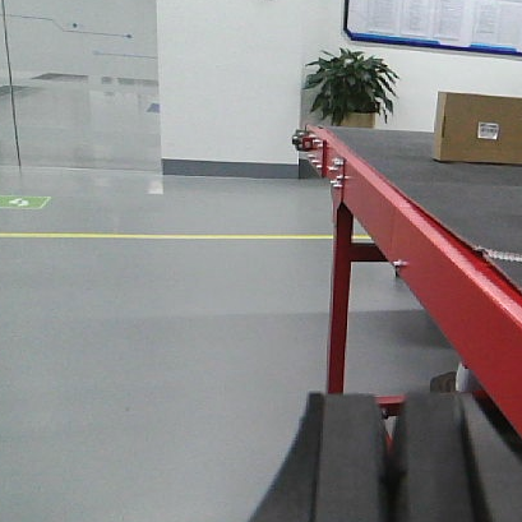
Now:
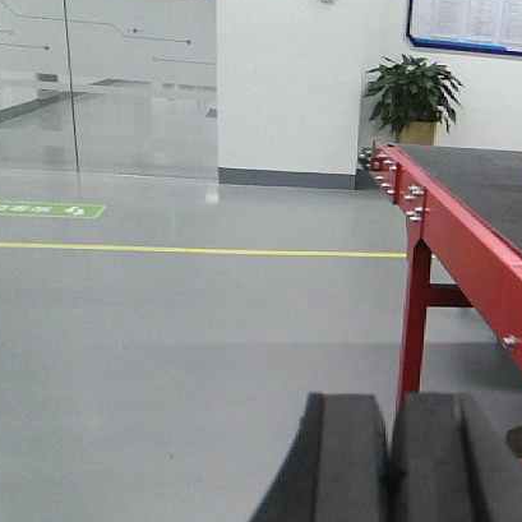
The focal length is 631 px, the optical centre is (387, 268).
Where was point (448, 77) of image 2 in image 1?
[384, 70]
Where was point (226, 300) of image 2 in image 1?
[175, 281]
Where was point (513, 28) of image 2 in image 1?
[445, 23]
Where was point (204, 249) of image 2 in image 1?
[151, 236]
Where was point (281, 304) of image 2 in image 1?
[228, 284]
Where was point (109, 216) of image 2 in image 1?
[52, 207]
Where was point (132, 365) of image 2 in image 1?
[87, 340]
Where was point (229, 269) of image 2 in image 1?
[176, 254]
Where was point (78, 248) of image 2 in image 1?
[24, 237]
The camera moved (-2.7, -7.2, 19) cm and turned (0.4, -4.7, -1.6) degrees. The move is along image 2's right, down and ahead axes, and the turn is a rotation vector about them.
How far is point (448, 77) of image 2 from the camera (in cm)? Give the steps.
In image 1: (384, 70)
Lens distortion: small
Without the rotation = (384, 70) rotated by (-0.4, 4.7, 1.6) degrees = (441, 75)
Parallax in x = 441 - 448 = -7 px, too small to triangulate
Depth ≈ 432.6 cm
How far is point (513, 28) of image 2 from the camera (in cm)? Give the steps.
In image 1: (445, 23)
Lens distortion: small
Without the rotation = (445, 23) rotated by (-0.4, 4.7, 1.6) degrees = (504, 28)
Parallax in x = 504 - 513 = -9 px, too small to triangulate
Depth ≈ 453.8 cm
